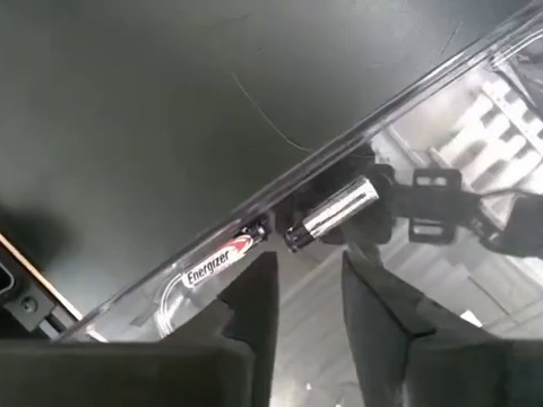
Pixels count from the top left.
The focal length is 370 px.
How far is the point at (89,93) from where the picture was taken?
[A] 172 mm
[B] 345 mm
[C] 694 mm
A
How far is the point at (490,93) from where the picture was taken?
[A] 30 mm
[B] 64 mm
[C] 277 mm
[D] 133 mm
D
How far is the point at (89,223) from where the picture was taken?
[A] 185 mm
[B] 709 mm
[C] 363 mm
A
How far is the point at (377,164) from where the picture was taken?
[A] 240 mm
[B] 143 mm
B
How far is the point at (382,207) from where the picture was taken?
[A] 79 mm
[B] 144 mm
B
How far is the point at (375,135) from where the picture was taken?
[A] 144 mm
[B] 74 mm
A
